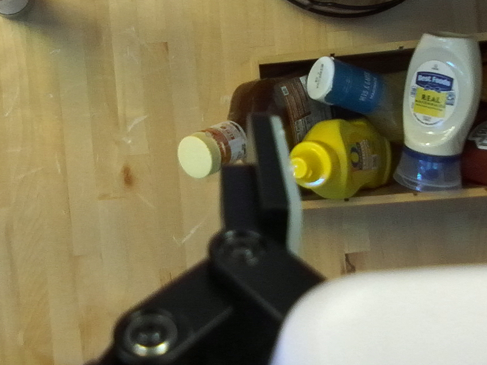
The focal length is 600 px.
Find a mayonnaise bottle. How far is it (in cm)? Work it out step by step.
Position in the image: (444, 69)
Edges: (425, 190), (451, 34)
Apparent size = √((451 − 425)² + (190 − 34)²) = 158 px
Physical size ≈ 13.8 cm
Depth = focal length × physical size ÷ apparent size = 600 × 13.8 ÷ 158 = 52.4 cm
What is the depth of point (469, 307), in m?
0.085
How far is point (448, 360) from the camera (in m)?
0.076
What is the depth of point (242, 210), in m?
0.135
